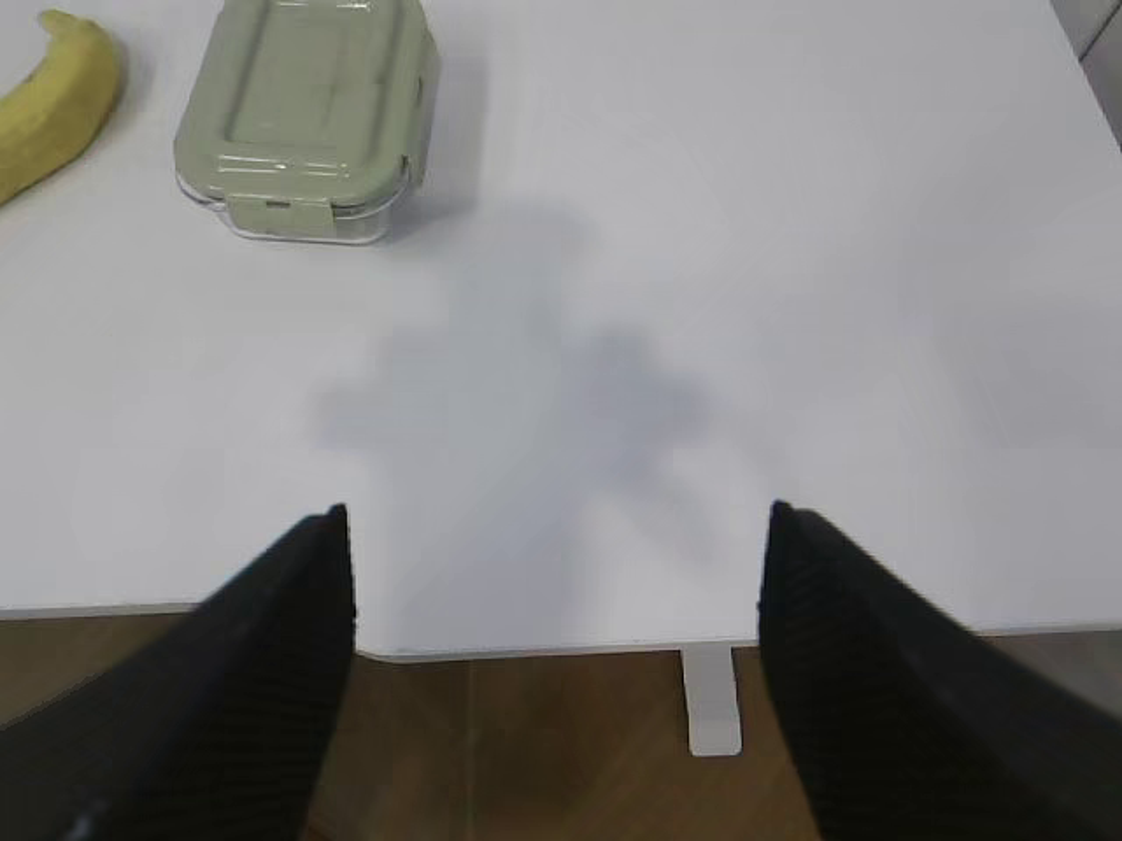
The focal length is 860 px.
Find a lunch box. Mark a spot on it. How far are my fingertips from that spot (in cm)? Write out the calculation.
Where the fingertips would meet: pixel (556, 568), depth ≈ 12.1 cm
Lunch box: pixel (311, 114), depth ≈ 38.8 cm
Forward = object depth - fingertip depth = 38.8 - 12.1 = 26.7 cm
Right of the fingertips ≈ -11.3 cm
Down from the fingertips ≈ -14.8 cm
Straight-line distance = √(forward² + right² + down²) = √(26.7² + (-11.3)² + (-14.8)²) = 32.6 cm
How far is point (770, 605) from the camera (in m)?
0.120
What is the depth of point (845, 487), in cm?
37.7
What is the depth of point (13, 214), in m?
0.429
